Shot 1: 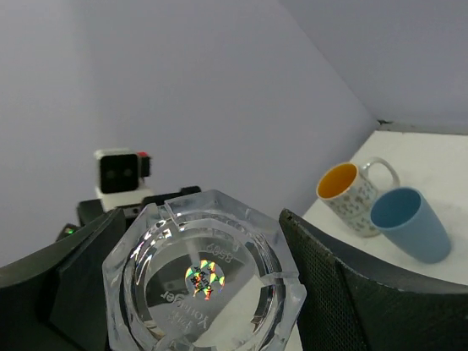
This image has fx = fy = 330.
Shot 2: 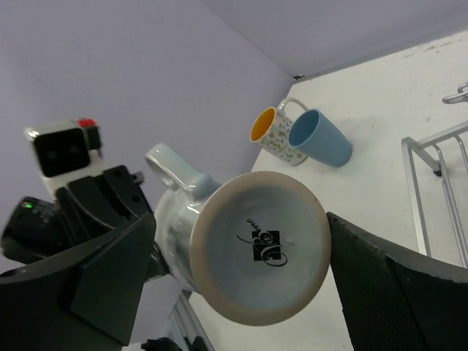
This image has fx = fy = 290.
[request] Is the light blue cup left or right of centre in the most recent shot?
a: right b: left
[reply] a
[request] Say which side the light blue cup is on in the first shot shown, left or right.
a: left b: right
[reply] b
